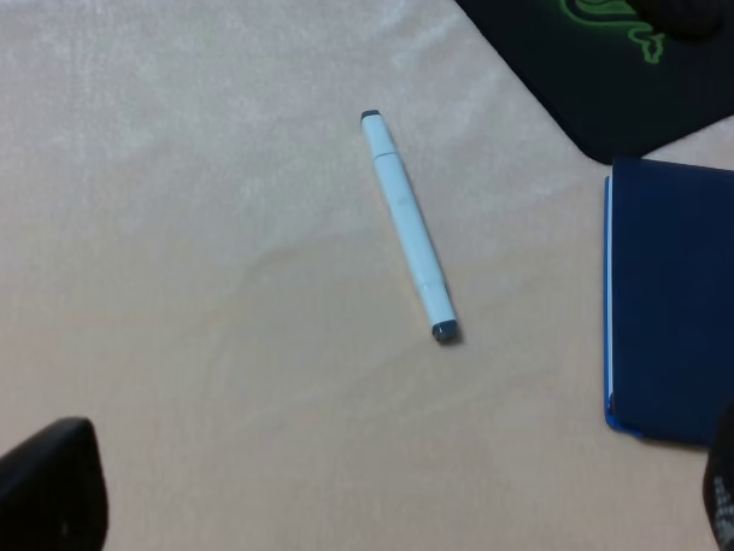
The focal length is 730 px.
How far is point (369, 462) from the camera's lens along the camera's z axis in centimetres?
34.8

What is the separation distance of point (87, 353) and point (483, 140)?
0.26 meters

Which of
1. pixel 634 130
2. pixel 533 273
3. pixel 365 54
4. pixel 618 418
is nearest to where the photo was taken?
pixel 618 418

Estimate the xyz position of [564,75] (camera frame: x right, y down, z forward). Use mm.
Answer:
(128, -130, 477)

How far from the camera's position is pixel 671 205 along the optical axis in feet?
1.34

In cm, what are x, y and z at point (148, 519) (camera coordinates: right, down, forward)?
(-9.9, 11.0, 33.5)

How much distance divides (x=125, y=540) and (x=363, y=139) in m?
0.26

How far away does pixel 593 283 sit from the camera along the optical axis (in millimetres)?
398

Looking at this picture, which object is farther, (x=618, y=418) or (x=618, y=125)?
(x=618, y=125)

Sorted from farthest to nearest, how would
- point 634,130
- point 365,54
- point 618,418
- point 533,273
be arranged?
point 365,54, point 634,130, point 533,273, point 618,418

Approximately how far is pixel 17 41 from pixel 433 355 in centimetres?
34.8

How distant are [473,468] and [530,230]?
0.464 ft

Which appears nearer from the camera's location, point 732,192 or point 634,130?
point 732,192

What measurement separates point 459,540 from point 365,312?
0.400 feet

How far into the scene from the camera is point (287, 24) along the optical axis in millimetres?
500

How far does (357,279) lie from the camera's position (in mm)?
398

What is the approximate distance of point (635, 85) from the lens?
473mm

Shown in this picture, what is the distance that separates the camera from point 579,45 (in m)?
0.49

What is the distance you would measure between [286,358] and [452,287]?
3.83 inches

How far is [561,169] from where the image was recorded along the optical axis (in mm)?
438

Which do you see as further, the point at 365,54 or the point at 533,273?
the point at 365,54

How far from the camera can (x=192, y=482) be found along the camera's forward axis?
1.126 ft

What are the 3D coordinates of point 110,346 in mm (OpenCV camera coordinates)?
(-131, 36, 378)
